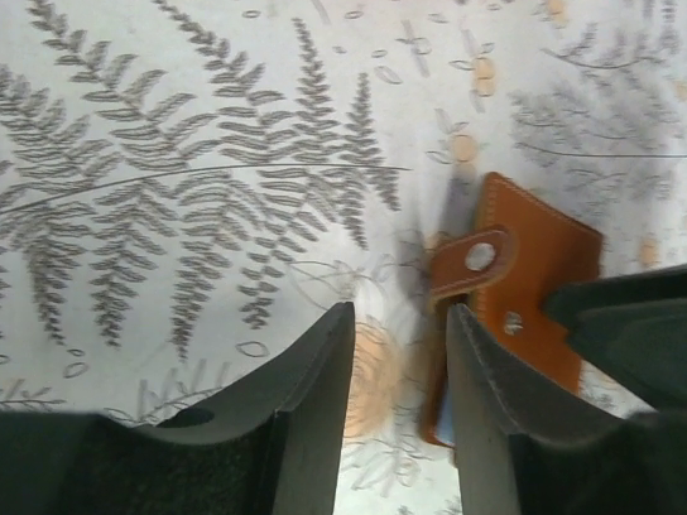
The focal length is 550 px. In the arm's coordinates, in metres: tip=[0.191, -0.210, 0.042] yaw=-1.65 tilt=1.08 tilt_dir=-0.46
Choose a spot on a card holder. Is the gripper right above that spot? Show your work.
Card holder: at (538, 254)
Going straight down, the gripper lands at: (338, 311)
Offset right in the picture ≈ 0.078 m
Offset up in the picture ≈ 0.021 m
Picture right, in the arm's axes = (cos(yaw), sin(yaw)) = (cos(-1.65), sin(-1.65)) = (-0.079, -0.997)
Picture up, in the arm's axes = (-sin(yaw), cos(yaw)) = (0.997, -0.079)
Move = offset right × picture right + offset up × picture up = 0.078 × (-0.079, -0.997) + 0.021 × (0.997, -0.079) = (0.015, -0.079) m
New position = tip + move = (0.191, -0.210) + (0.015, -0.079) = (0.206, -0.289) m
Length of the move = √(0.015² + (-0.079)²) = 0.080 m
Lined up (within 0.02 m)? 0.080 ≥ 0.02, so no
